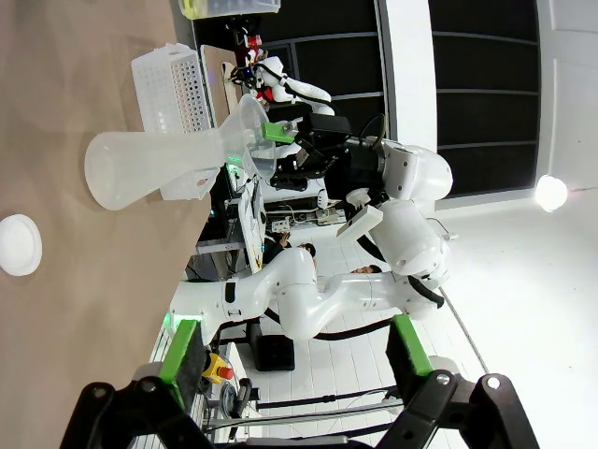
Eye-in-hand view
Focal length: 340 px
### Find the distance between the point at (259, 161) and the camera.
Approximately 41.1 centimetres.

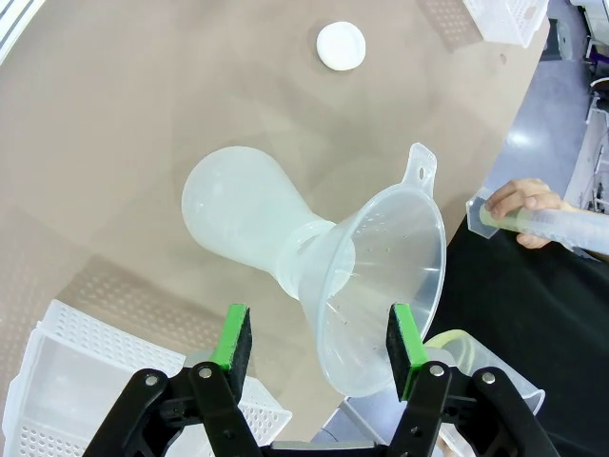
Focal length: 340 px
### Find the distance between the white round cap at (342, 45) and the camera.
Approximately 31.9 centimetres.

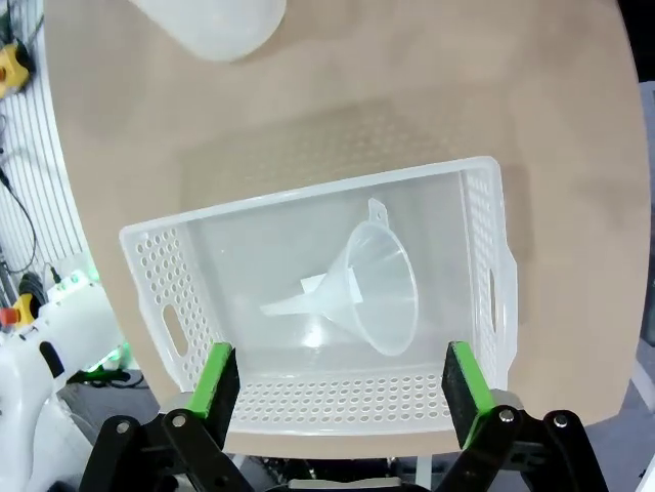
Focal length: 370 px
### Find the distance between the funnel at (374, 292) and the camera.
Approximately 32.8 centimetres.

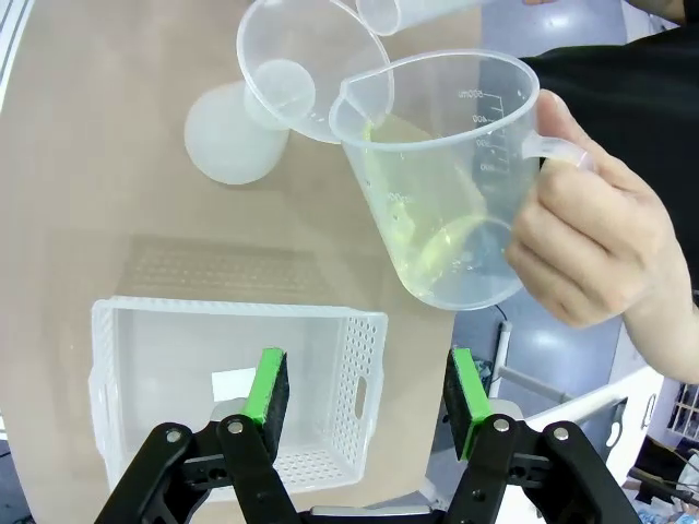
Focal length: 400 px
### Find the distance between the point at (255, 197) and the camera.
Approximately 40.2 centimetres.

